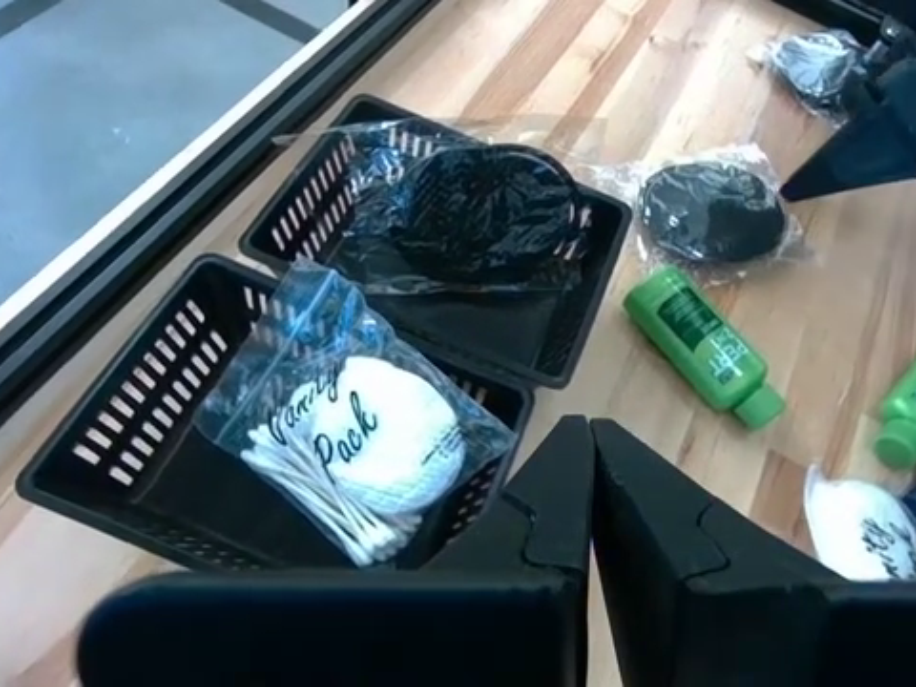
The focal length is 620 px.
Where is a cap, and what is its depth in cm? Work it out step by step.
Pixel: (903, 441)
Endpoints: (890, 466), (915, 421)
Apparent span = √((915 - 890)² + (466 - 421)²) = 51 px
Real span ≈ 2.7 cm
Depth = focal length × real span / apparent span = 620 × 2.7 / 51 = 32.8 cm
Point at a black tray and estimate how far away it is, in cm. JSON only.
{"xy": [518, 333], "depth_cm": 32.8}
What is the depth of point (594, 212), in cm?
31.8
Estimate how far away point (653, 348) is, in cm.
34.4
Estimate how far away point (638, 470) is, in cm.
8.3
